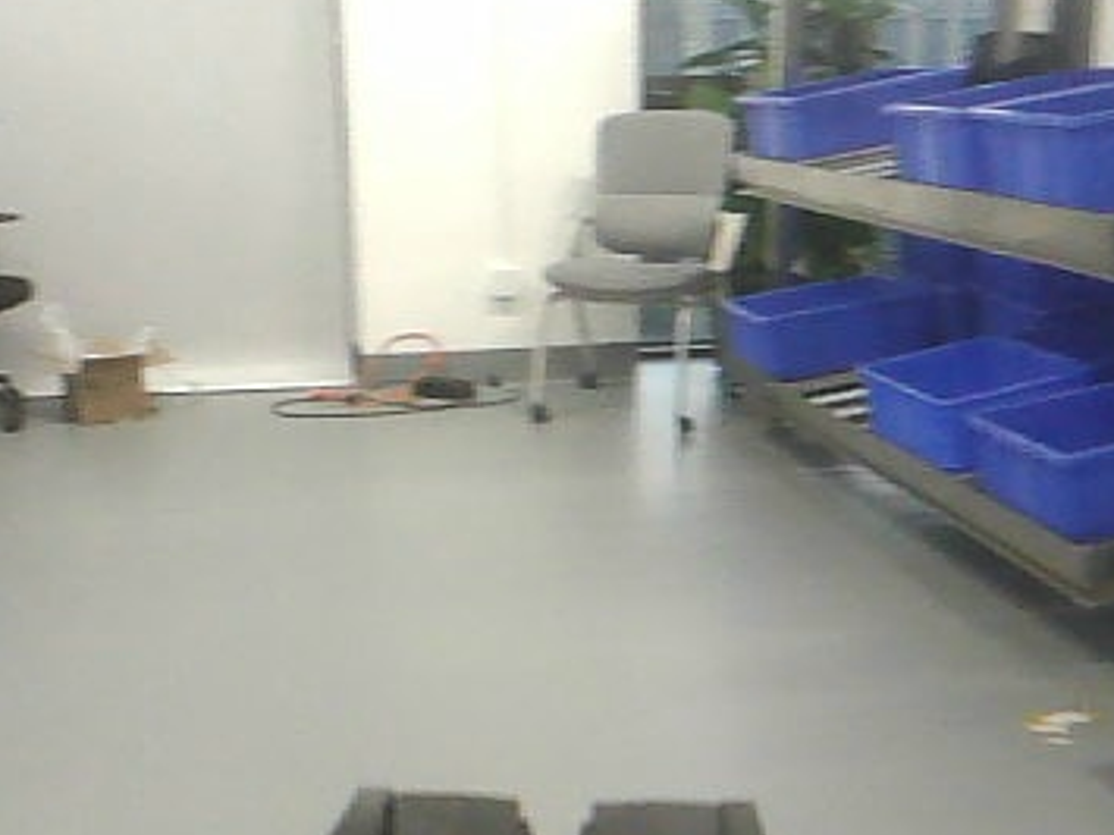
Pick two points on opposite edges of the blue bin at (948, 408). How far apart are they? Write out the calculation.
Physical size ≈ 42.3 cm
Endpoints: (870, 426), (1087, 378)
Apparent size = √((1087 - 870)² + (426 - 378)²) = 222 px
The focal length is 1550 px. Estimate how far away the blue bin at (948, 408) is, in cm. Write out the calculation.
Distance from the camera = focal length · physical size / apparent size = 1550 · 42.3 / 222 = 295.3 cm
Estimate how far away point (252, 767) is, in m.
2.315
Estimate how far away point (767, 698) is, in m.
2.486
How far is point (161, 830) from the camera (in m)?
2.141
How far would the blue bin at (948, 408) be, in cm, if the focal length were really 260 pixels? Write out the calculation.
Distance from the camera = focal length · physical size / apparent size = 260 · 42.3 / 222 = 49.5 cm
